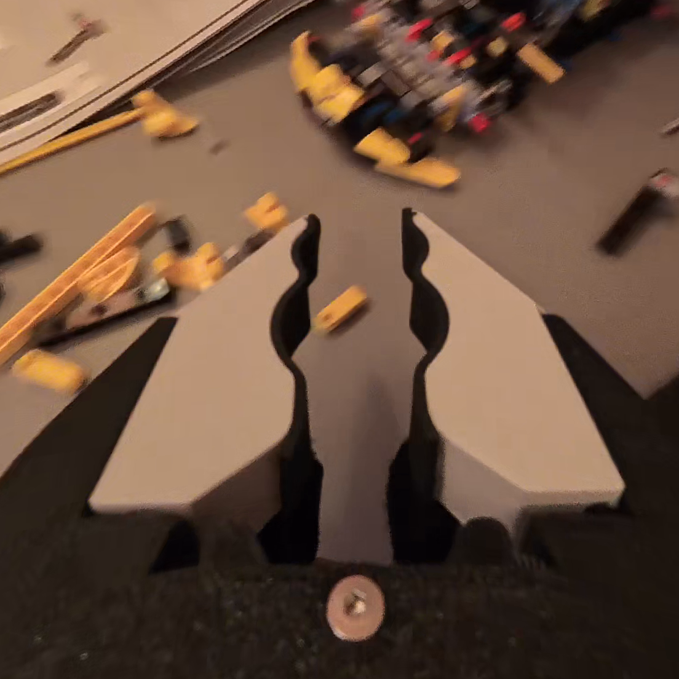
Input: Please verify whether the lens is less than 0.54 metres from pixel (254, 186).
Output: Yes
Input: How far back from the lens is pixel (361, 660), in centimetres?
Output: ~5.2 centimetres
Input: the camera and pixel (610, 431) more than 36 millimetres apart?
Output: Yes
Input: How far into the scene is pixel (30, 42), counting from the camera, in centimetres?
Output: ~25.1 centimetres
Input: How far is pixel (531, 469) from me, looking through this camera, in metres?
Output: ~0.069 metres
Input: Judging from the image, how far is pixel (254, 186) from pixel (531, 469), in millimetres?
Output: ~199 millimetres
